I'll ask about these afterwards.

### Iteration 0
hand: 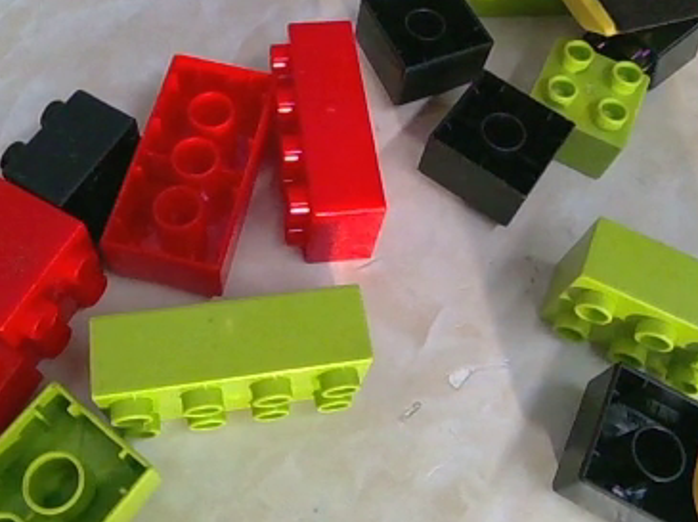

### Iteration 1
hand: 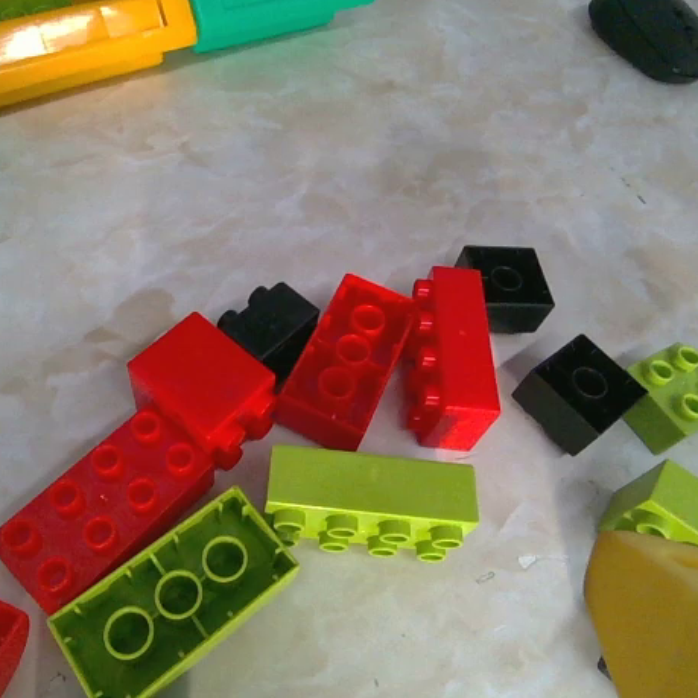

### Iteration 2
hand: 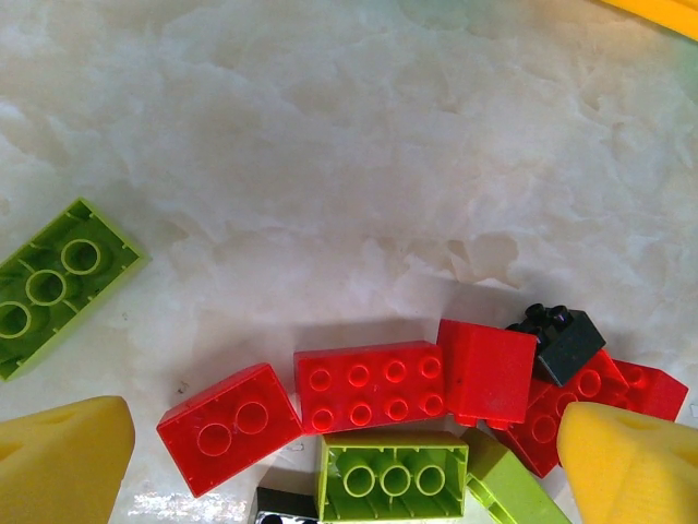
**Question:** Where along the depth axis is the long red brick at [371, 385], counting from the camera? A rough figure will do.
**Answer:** roughly 179 mm

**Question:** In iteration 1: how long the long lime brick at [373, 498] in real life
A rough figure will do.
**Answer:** roughly 63 mm

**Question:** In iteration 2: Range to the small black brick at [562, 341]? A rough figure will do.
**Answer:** roughly 189 mm

